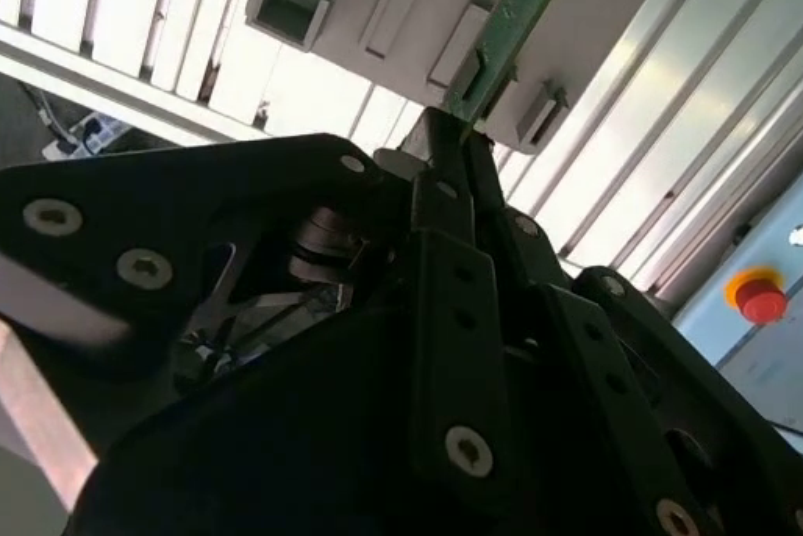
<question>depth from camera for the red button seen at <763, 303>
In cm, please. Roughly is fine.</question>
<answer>about 40 centimeters</answer>
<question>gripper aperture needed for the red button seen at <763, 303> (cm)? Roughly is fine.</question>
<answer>about 3 centimeters</answer>
